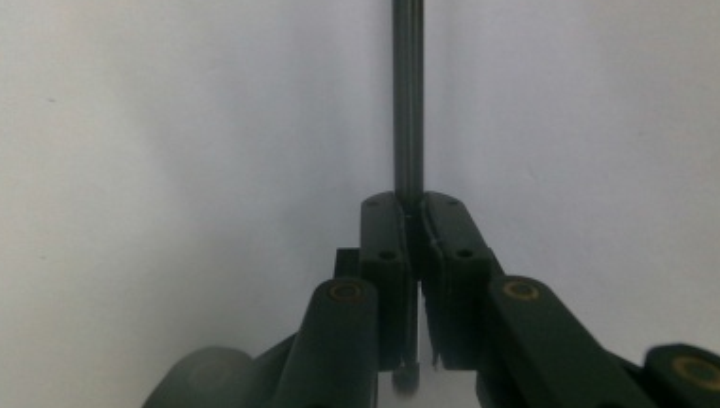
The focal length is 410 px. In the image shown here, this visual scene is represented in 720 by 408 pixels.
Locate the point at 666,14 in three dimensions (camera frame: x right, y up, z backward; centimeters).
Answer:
(8.4, 5.2, -10.9)

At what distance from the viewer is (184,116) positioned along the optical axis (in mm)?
122

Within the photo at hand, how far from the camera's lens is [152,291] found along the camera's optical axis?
0.427 ft

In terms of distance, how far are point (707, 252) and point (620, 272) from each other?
0.084 feet

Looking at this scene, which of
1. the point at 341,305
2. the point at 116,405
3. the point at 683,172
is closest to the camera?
the point at 341,305

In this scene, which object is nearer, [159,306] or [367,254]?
[367,254]

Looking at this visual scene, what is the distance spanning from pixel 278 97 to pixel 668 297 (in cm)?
13.0

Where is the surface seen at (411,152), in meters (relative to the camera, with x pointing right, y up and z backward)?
(0.013, 0.013, -0.104)

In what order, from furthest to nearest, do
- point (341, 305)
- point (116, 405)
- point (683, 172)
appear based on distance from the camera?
point (116, 405), point (683, 172), point (341, 305)

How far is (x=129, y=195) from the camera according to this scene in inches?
4.98

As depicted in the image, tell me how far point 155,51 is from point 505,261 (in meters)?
0.120

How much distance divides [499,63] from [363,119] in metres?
0.041

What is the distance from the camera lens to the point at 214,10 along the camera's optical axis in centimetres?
11.7

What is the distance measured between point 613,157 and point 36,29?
17.1 cm

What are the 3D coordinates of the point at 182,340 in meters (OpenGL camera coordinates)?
(-0.056, -0.043, -0.132)

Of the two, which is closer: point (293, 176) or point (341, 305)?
point (341, 305)

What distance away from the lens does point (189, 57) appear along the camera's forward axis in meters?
0.120

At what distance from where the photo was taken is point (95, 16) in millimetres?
120

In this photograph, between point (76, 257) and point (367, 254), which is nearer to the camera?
point (367, 254)

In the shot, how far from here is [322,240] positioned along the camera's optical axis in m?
0.124

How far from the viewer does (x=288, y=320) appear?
0.422 ft

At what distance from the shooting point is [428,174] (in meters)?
0.114

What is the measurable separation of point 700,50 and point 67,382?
0.216 m
